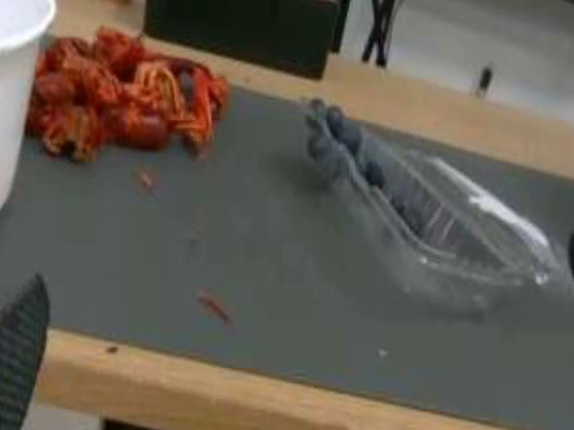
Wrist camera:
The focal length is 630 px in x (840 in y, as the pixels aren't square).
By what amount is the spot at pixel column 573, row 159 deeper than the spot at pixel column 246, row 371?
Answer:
Around 499 mm deeper.
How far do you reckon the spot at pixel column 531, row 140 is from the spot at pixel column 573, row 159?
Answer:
It comes to 53 mm.
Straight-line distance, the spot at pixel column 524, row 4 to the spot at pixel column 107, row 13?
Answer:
Approximately 2736 mm.
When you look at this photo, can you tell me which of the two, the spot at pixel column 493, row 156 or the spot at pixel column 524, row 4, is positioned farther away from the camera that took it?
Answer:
The spot at pixel column 524, row 4, by depth.
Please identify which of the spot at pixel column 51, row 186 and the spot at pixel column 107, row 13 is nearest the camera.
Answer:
the spot at pixel column 51, row 186
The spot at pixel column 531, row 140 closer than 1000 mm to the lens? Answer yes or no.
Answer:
yes
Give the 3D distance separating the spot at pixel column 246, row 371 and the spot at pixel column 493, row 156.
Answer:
That's roughly 497 mm.
